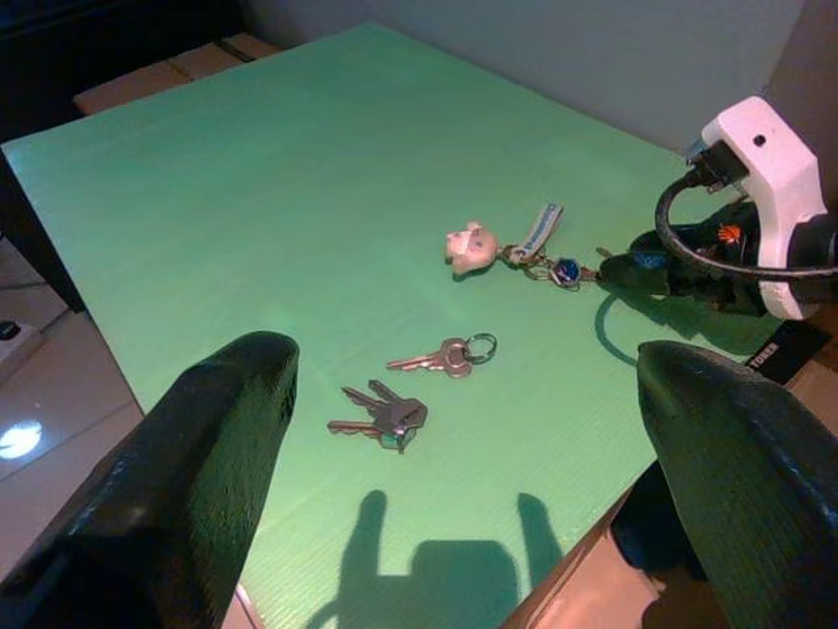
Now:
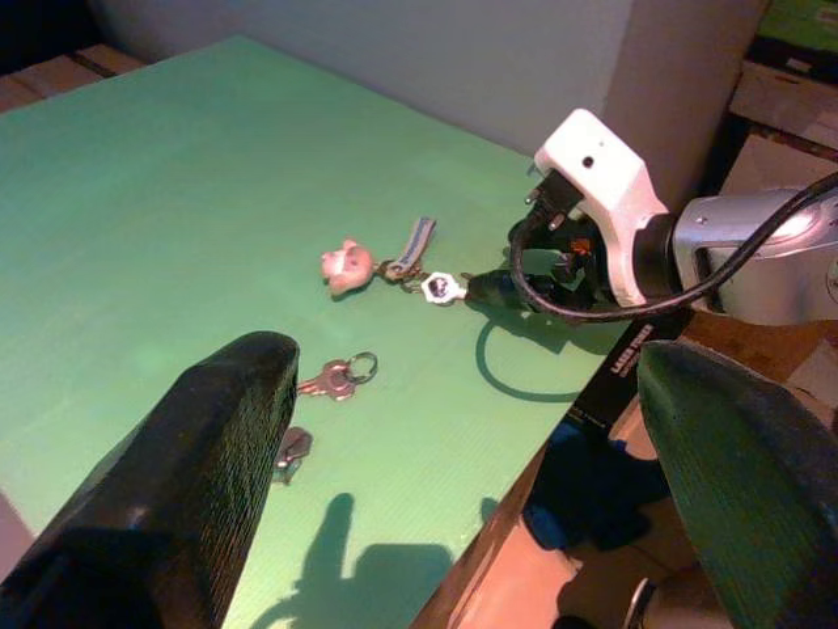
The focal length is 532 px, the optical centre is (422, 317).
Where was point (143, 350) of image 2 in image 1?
[273, 311]
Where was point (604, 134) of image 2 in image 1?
[777, 122]
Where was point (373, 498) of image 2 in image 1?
[483, 481]
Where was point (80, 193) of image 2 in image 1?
[224, 163]
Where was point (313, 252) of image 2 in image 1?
[437, 232]
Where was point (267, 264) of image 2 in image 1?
[391, 239]
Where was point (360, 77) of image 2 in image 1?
[489, 64]
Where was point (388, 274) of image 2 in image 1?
[512, 258]
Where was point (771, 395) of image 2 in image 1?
on the gripper
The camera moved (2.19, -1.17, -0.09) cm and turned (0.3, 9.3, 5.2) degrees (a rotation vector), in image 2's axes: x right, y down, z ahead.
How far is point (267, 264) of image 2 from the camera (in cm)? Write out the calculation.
Same point in image 1: (391, 239)
Lens distortion: small
With the camera's turn undone = (391, 239) rotated by (-0.3, -9.3, -5.2) degrees = (296, 247)
Shift in x = 296 - 267 = 29 px
Pixels from centre = 296 - 422 = -126 px
Depth = (focal length · move right - pixels from centre · move ahead) / shift = (532 · 2.19 - (-126) · (-0.09)) / 29 = (1165.08 - 11.34) / 29 = 1153.74 / 29 = 39.8 cm
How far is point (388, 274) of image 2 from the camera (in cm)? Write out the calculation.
Same point in image 1: (512, 258)
Lens distortion: small
With the camera's turn undone = (512, 258) rotated by (-0.3, -9.3, -5.2) degrees = (419, 258)
Shift in x = 419 - 388 = 31 px
Pixels from centre = 419 - 422 = -3 px
Depth = (focal length · move right - pixels from centre · move ahead) / shift = (532 · 2.19 - (-3) · (-0.09)) / 31 = (1165.08 - 0.27) / 31 = 1164.81 / 31 = 37.6 cm
